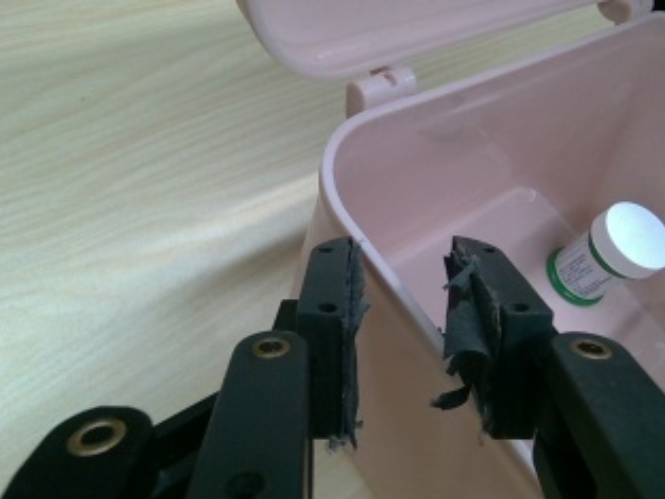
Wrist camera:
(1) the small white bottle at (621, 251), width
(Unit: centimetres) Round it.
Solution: 4 centimetres
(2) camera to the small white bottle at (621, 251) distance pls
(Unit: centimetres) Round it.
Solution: 23 centimetres
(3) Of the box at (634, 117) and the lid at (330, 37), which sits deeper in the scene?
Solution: the box
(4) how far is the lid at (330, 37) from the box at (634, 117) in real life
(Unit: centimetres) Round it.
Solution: 20 centimetres
